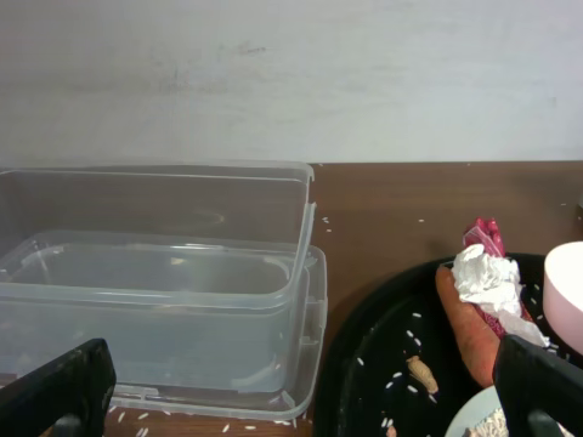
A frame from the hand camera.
Is the round black tray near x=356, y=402 higher or lower than the gripper's aim point in the wrist camera, and by what distance? Answer in a sentence.
=> The round black tray is 6.1 inches down.
How much further along its pointing direction must the tool tip go to reach the level of the round black tray? Tell me briefly.
=> The round black tray: 4.4 inches.
Does reaching the round black tray mean moving the hand left or right? Tell me briefly.
=> Right for the round black tray.
